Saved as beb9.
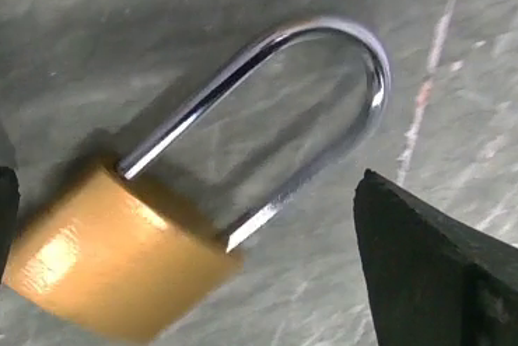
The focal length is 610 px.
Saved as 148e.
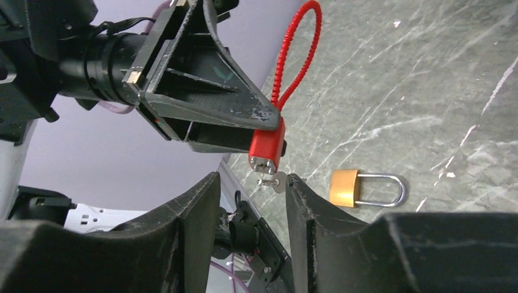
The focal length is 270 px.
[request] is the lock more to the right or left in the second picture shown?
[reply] Right
